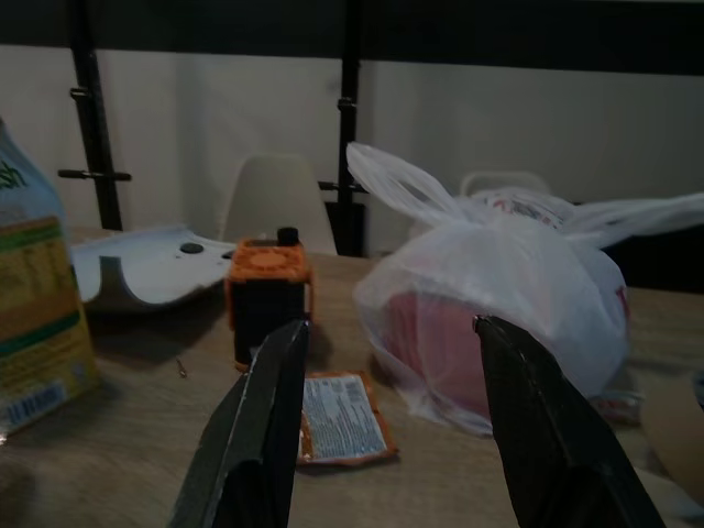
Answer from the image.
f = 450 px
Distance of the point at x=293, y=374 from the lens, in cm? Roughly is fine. I'd estimate 9 cm.
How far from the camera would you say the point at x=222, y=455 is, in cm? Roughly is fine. It's roughly 7 cm from the lens.
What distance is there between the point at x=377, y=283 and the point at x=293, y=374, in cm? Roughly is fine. Looks like 24 cm.
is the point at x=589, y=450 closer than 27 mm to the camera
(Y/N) N
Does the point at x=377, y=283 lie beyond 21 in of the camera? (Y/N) N
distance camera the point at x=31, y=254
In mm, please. The point at x=31, y=254 sits about 262 mm away.
